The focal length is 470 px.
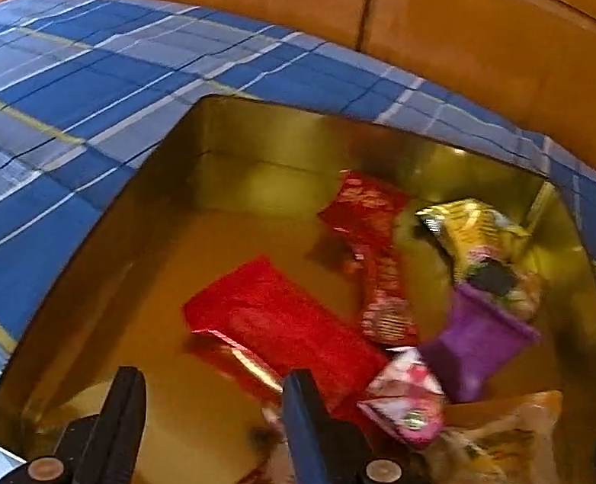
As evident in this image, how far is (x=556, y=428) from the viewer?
0.735 ft

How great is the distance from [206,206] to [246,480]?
0.19 meters

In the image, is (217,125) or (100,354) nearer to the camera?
(100,354)

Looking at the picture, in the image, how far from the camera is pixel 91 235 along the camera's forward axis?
20.6 cm

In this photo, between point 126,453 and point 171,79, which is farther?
point 171,79

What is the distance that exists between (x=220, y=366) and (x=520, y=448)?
0.15 meters

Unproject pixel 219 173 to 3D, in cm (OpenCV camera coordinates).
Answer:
(-5.7, -5.1, 33.7)

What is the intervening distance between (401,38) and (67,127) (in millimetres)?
420

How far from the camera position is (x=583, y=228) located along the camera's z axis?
37.8 cm

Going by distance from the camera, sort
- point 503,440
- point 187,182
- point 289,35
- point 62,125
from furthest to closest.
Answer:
point 289,35 → point 62,125 → point 187,182 → point 503,440

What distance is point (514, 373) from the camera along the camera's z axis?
25.0cm

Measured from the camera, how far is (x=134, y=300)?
243 mm

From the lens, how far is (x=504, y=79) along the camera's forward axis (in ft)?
1.70

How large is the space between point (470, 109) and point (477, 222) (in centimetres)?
27.0

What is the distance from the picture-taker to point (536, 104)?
0.52m

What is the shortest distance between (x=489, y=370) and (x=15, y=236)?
11.33 inches

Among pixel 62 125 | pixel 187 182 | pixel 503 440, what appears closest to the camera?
pixel 503 440

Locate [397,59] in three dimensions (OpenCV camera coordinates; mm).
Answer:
(138, -237, 574)

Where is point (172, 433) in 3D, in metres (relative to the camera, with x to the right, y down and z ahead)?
(-0.054, 0.087, 0.193)

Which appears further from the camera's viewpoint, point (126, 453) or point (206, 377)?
point (206, 377)

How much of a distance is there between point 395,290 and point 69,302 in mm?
167

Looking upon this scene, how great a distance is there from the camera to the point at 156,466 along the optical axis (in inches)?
7.12

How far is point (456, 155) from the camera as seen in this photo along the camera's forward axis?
0.33 meters
